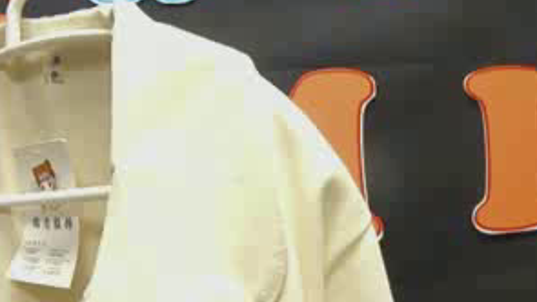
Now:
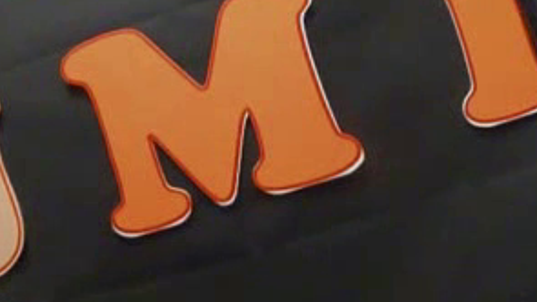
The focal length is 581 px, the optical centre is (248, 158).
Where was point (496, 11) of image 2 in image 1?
[523, 137]
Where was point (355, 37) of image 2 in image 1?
[401, 133]
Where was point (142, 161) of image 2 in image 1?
hidden
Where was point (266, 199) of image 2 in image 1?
hidden
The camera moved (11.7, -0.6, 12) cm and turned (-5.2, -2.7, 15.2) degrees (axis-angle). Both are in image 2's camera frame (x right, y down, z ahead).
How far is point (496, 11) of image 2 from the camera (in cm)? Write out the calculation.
Same point in image 1: (523, 137)
Lens distortion: too large to triangulate
Estimated depth ≈ 81.7 cm
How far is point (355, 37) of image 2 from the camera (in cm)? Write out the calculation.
Same point in image 1: (401, 133)
Lens distortion: too large to triangulate
Estimated depth ≈ 83.1 cm
